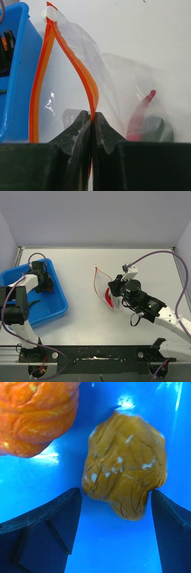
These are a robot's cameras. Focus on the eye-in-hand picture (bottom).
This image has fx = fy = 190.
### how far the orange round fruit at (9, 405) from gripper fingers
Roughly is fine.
10 centimeters

